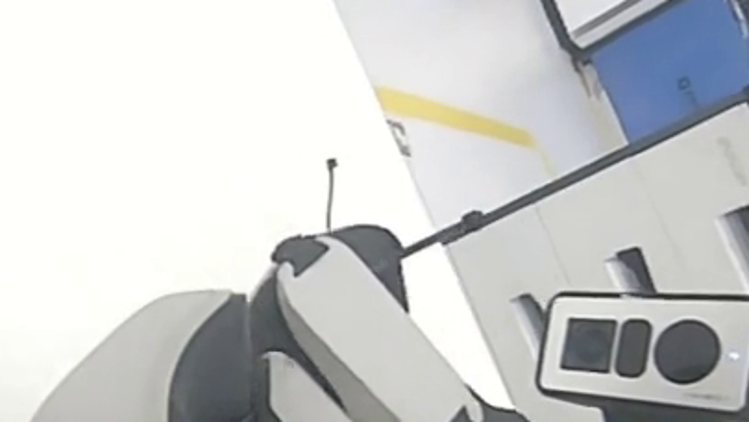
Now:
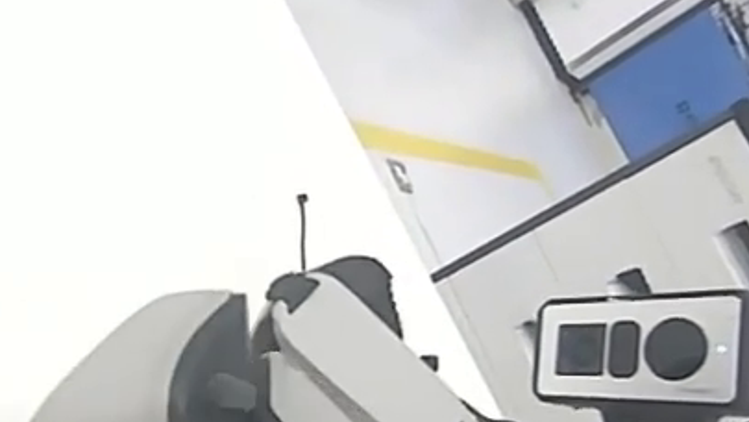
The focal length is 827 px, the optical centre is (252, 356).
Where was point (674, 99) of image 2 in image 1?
[675, 74]
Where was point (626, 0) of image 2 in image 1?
out of view
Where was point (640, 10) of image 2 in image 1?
out of view
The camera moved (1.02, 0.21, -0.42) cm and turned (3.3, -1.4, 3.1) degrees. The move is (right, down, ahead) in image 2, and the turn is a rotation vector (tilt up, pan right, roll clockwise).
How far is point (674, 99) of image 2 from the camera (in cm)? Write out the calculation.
In image 1: (675, 74)
Lens distortion: small
Without the rotation = (675, 74) rotated by (-3.3, 1.4, -3.1) degrees = (678, 100)
Shift in x = 678 - 674 = 4 px, too small to triangulate
Estimated depth: about 409.6 cm
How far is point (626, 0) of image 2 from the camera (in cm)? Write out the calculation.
In image 1: out of view, so can't triangulate
Estimated depth: about 382.8 cm
